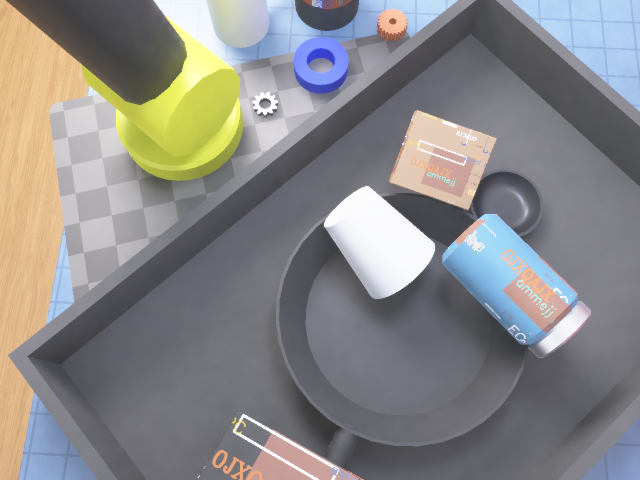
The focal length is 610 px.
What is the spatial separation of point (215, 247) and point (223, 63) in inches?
7.37

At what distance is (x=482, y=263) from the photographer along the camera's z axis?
0.53 metres

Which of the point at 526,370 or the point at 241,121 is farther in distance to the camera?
the point at 241,121

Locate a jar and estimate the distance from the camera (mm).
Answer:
(516, 285), 519 mm

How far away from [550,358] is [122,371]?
423mm

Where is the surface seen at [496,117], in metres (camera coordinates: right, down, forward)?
(0.197, -0.137, 0.685)

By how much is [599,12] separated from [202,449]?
0.66m

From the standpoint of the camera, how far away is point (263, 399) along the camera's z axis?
0.60 m

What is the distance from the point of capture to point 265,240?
2.114ft

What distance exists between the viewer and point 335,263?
2.077 ft

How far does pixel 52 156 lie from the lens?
53.30 inches

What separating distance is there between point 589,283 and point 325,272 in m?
0.27

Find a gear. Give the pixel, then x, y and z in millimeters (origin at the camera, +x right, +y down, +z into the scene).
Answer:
[269,109], at (-56, -145, 683)

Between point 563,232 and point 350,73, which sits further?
point 350,73

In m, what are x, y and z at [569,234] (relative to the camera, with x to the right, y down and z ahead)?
(0.262, -0.006, 0.646)

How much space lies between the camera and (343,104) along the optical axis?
2.001 feet

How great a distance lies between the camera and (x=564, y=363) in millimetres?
607

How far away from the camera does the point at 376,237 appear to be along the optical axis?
55.1cm
